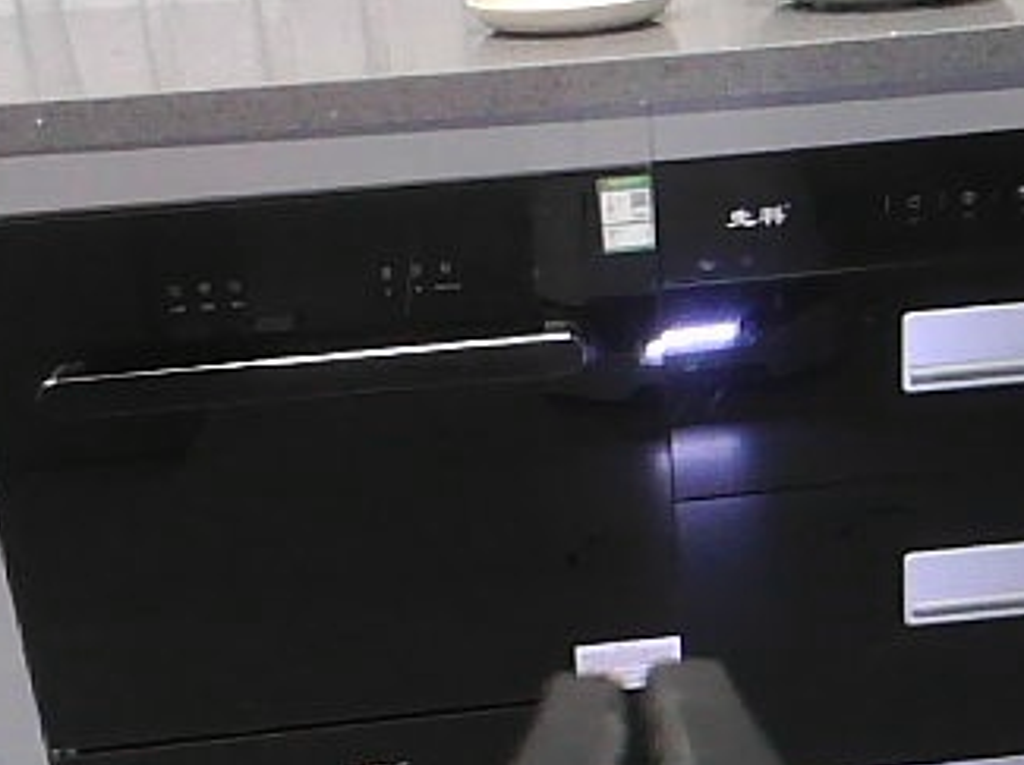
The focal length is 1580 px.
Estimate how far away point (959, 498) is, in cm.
143.9
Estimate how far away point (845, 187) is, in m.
1.321
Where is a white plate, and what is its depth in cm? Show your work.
Position in the image: (597, 7)
Edge pixels: (471, 6), (660, 6)
Apparent size = 660 - 471 = 189 px
True size ~ 17.8 cm
Distance from the camera = focal length * true size / apparent size = 1580 * 17.8 / 189 = 148.8 cm
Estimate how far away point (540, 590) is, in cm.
143.1
